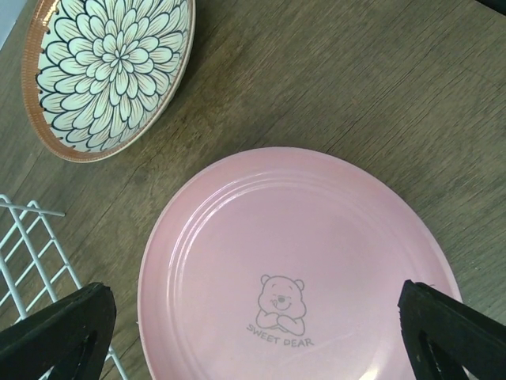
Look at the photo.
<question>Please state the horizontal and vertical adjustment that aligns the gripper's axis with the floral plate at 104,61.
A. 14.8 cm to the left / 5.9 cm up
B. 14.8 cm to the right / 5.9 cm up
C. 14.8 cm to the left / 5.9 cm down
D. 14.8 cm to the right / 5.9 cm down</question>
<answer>A</answer>
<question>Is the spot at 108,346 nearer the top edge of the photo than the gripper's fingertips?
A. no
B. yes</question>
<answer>A</answer>
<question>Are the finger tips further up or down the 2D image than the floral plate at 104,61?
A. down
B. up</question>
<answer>A</answer>
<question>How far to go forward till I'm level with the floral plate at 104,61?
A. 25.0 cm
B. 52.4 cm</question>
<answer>A</answer>
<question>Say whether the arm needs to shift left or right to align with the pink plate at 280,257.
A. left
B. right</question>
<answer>B</answer>
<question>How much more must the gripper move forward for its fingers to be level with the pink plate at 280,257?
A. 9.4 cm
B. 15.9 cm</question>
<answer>A</answer>
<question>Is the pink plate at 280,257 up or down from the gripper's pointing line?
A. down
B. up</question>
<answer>A</answer>
